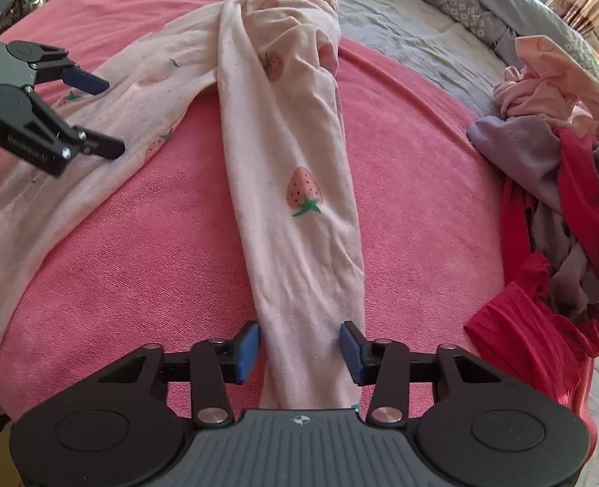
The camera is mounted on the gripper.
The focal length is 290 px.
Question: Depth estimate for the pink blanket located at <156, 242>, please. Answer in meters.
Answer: 0.162 meters.

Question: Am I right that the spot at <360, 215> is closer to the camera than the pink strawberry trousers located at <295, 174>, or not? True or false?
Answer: False.

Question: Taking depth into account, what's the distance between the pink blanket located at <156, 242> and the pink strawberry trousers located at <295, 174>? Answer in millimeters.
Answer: 91 millimeters.

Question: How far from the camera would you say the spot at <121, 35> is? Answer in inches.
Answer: 8.8 inches.

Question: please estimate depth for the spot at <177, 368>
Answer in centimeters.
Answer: 7.9 centimeters.

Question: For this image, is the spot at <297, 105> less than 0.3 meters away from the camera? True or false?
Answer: True.

